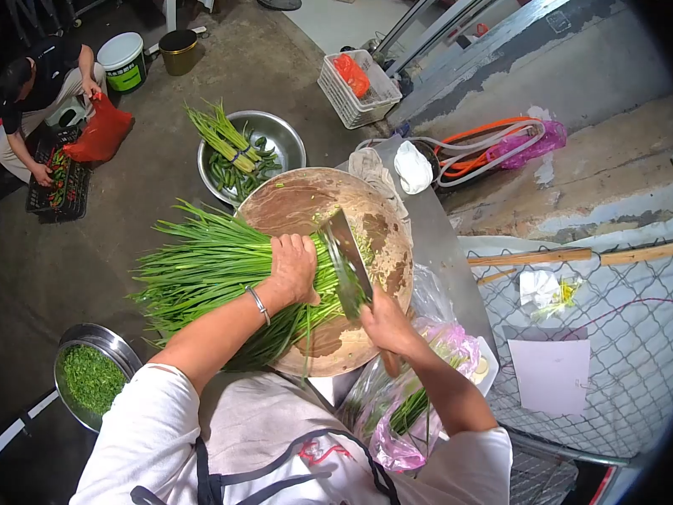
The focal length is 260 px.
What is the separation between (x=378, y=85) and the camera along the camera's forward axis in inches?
60.43

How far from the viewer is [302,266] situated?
1.415 feet

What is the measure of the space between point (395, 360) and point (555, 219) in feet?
2.352

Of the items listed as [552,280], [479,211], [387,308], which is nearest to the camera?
[387,308]

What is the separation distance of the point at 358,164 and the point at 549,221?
0.671m

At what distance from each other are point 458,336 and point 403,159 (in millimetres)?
533

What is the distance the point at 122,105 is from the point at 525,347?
2474 mm

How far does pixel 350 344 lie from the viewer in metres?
0.577

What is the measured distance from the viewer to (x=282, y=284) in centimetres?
38.7

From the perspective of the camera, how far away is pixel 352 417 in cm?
58.3

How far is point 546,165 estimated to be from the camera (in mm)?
820

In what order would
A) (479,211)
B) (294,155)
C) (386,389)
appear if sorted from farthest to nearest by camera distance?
(294,155) → (479,211) → (386,389)

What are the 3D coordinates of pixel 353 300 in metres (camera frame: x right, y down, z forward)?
(0.033, 0.087, 0.473)

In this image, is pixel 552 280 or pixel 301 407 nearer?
pixel 301 407

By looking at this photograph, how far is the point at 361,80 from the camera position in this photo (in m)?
1.328

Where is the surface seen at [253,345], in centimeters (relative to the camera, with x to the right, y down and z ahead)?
(-15.5, 18.0, 45.6)

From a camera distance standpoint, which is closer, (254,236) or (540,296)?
(254,236)

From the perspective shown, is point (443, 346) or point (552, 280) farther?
point (552, 280)

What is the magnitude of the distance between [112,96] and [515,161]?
85.80 inches

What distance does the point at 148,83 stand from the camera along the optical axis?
1045 millimetres

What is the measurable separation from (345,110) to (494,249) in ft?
4.022

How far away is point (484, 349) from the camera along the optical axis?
767 millimetres

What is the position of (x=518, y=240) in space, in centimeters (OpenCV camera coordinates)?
(66.7, -3.7, 78.1)
